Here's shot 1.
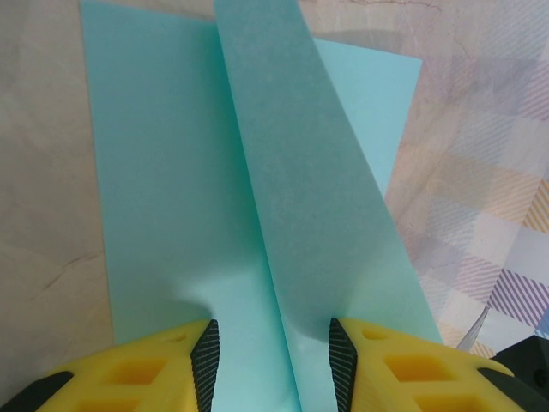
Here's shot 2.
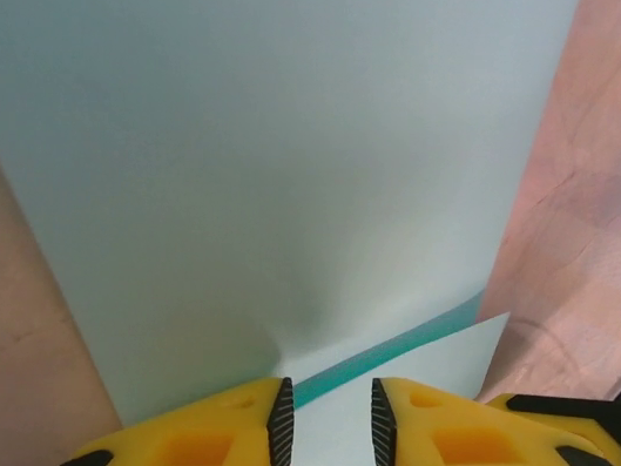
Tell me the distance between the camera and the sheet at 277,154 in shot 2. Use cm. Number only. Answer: 7.2
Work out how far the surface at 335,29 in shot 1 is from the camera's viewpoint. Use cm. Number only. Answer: 8.4
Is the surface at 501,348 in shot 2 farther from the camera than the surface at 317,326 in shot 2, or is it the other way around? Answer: surface at 501,348 in shot 2
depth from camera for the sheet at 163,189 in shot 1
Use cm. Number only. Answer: 6.7
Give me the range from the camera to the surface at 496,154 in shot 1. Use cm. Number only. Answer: 24.8
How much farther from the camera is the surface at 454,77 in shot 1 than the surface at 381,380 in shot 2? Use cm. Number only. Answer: 6.0
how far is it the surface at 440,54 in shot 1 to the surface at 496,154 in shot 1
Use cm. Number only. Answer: 15.9
